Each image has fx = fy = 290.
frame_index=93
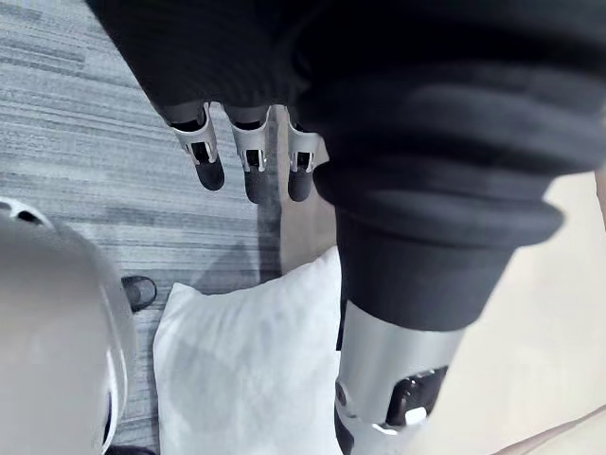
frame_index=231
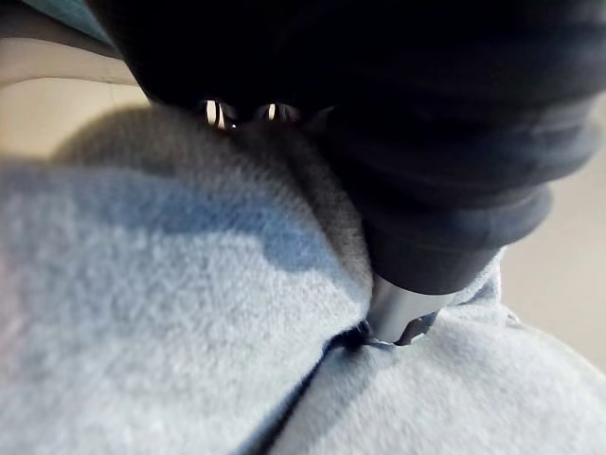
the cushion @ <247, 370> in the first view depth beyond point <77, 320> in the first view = 8 in.
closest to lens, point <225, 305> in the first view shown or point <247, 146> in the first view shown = Point <247, 146> in the first view shown.
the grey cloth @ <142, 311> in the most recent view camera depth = 3 in.
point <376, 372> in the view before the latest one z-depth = 3 in.
